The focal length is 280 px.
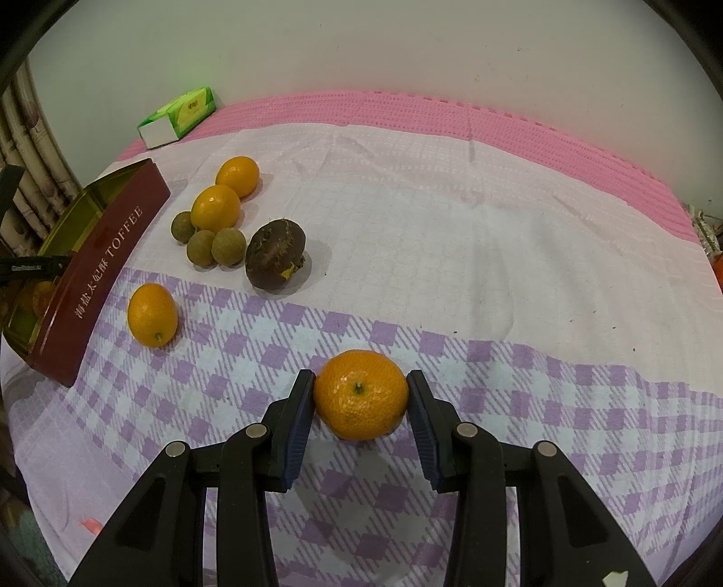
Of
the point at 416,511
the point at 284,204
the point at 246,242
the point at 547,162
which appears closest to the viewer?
the point at 416,511

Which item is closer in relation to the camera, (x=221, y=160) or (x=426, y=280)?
(x=426, y=280)

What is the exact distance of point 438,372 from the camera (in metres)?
0.131

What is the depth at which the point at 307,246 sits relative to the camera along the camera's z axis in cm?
17.8

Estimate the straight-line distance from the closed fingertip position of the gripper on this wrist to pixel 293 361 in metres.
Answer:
0.037

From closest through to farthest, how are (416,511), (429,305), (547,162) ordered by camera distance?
(416,511) < (429,305) < (547,162)

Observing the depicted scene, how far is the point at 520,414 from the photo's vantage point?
0.111 metres

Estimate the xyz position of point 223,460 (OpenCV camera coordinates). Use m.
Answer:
(-0.038, 0.043, 0.062)

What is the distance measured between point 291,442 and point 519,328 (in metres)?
0.131

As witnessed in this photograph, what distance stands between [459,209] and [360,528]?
20.9 centimetres

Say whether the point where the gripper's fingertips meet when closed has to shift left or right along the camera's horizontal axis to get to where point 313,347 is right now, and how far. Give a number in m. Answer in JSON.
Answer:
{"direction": "left", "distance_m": 0.025}

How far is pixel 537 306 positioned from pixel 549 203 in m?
0.124

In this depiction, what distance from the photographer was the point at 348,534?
9.3cm

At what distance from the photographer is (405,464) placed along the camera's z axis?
11.0 centimetres

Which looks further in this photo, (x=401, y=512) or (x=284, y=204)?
(x=284, y=204)

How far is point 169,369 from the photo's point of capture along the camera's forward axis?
0.444 feet

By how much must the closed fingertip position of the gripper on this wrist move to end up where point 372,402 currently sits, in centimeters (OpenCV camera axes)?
(0.4, -0.2, -3.1)

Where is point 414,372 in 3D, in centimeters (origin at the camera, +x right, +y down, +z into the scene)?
(2.3, 2.7, 11.2)

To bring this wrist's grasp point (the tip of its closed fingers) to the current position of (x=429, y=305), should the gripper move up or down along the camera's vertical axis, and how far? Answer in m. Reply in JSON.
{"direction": "up", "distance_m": 0.037}

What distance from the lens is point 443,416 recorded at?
8.5 centimetres

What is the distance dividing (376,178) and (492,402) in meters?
0.187

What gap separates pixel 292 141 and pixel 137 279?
21.4 cm

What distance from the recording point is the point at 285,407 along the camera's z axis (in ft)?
0.295

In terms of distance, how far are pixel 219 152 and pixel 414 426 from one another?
1.139ft

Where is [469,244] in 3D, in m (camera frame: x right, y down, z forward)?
(0.073, -0.041, 0.172)

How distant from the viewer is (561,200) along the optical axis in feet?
0.657

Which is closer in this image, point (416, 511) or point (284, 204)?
point (416, 511)
